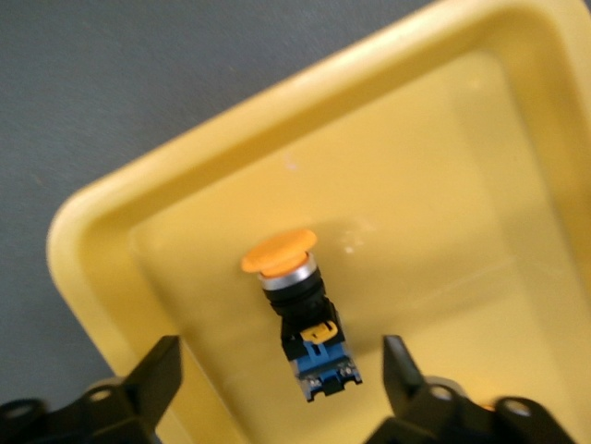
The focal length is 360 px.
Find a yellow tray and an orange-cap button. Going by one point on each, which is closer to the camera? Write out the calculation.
Yellow tray: pixel (429, 150), depth ≈ 18.5 cm
Orange-cap button: pixel (280, 254), depth ≈ 16.0 cm
Compare the depths: 16.0 < 18.5
Answer: orange-cap button
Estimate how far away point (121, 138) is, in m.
0.184
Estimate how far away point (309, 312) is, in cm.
16.2
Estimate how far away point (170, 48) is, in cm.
17.6
